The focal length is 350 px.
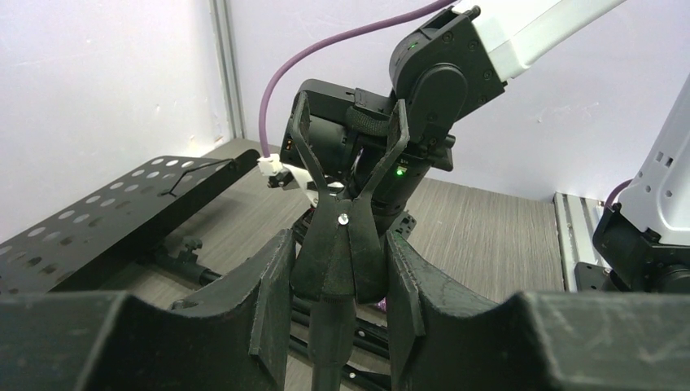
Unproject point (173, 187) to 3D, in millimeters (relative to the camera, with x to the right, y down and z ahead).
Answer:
(-263, -16, 539)

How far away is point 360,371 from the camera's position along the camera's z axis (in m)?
0.341

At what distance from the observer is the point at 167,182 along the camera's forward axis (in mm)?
564

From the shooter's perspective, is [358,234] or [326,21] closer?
[358,234]

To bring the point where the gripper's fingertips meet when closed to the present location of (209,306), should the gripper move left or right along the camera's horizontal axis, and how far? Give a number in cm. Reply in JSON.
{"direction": "left", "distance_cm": 2.4}

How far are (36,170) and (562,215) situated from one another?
2.713 feet

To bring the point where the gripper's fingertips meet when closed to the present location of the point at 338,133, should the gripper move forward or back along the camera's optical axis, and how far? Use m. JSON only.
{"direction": "forward", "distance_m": 0.111}

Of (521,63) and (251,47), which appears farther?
(251,47)

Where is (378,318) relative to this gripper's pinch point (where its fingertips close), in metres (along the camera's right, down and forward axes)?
(0.041, 0.120, 0.252)

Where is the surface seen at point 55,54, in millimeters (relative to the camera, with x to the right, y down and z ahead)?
(-414, -206, 498)

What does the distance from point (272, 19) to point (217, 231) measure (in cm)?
44.5

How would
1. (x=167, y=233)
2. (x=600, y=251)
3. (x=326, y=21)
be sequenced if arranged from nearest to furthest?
1. (x=600, y=251)
2. (x=167, y=233)
3. (x=326, y=21)

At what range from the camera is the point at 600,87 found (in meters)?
0.538

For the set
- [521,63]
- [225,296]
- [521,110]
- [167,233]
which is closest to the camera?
[225,296]

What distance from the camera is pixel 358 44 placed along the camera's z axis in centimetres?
65.5

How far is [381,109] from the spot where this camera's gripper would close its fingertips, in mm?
141

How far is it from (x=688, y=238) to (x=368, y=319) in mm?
303

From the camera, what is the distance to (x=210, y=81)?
0.770 m

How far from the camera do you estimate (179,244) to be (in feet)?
1.659

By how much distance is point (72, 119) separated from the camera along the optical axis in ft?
1.758

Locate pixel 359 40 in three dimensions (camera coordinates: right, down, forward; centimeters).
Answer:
(2.7, -29.3, 65.2)

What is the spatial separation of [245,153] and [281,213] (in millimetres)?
119

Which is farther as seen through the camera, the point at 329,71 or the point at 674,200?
the point at 329,71

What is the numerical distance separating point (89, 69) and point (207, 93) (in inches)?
9.73

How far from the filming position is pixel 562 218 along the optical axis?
0.584 m

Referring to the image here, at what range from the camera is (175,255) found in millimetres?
476

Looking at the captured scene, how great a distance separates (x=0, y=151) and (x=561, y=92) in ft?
2.703
